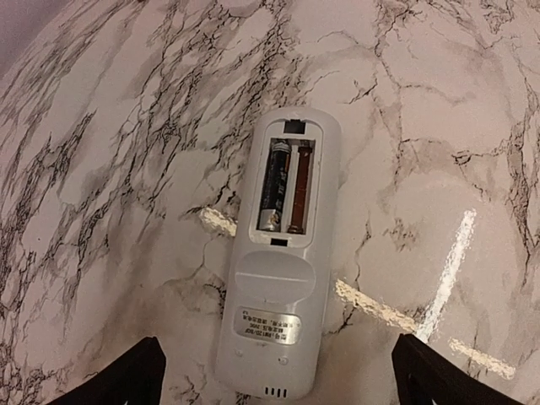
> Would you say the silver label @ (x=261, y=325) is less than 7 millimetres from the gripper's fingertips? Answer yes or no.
no
